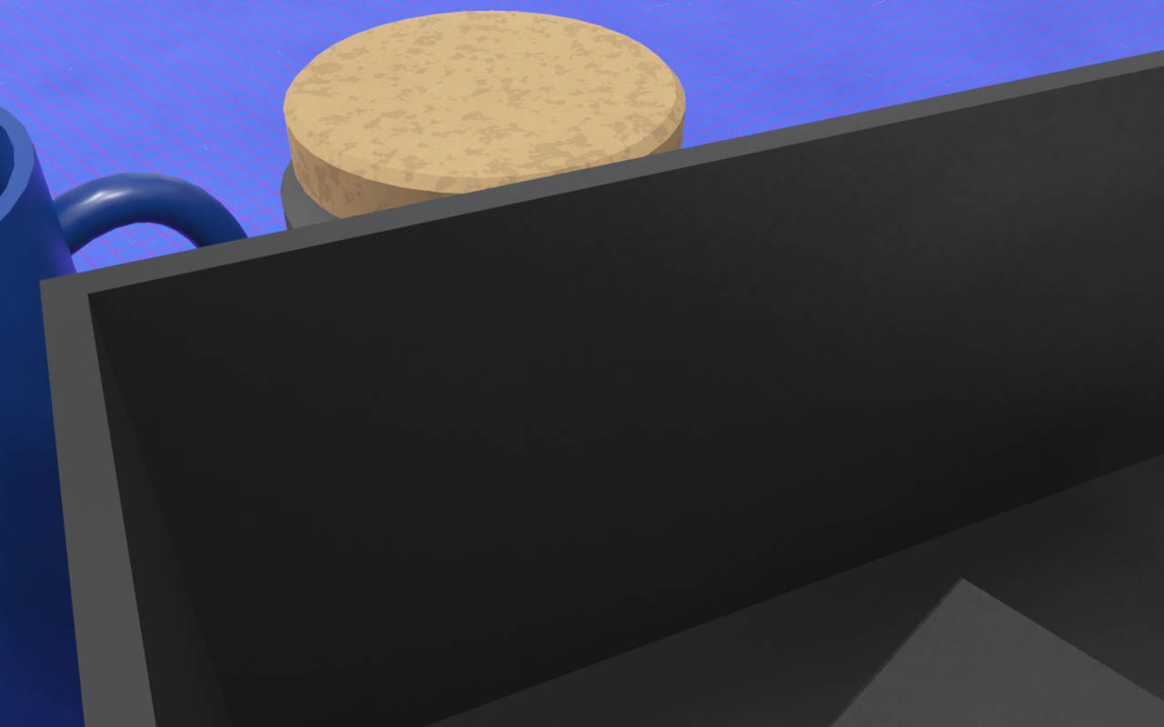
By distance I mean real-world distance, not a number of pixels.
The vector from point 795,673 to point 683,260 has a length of 4.1 inches.
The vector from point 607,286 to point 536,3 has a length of 15.6 inches.
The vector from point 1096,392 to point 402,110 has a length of 6.7 inches.
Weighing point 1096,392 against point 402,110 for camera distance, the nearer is point 402,110.
